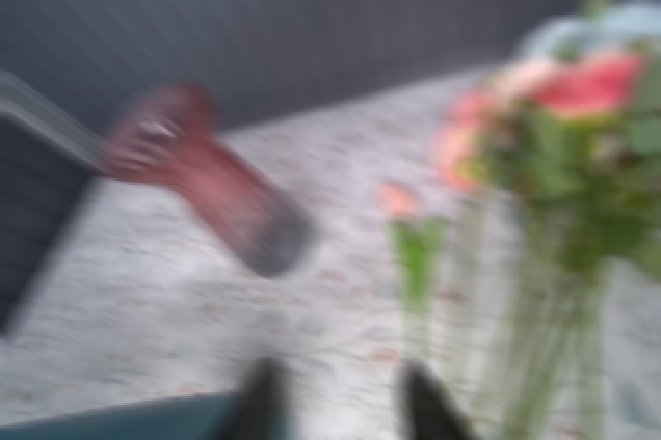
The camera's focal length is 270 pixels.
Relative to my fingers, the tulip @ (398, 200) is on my right.
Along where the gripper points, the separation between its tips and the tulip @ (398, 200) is 0.24 m.
